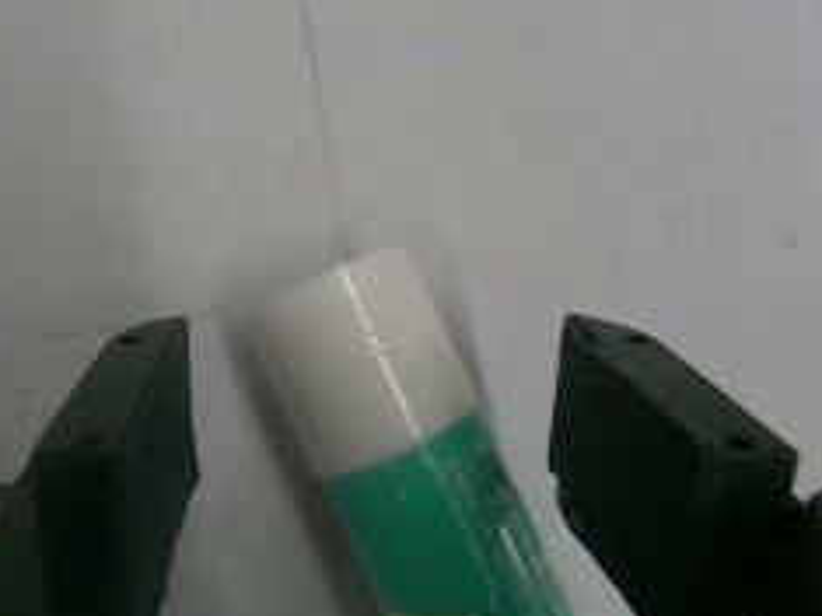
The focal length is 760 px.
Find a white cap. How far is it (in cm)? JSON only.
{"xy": [365, 362], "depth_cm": 10.3}
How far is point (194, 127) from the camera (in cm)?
12.7
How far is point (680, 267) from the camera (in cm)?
13.4
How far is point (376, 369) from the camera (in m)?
0.103
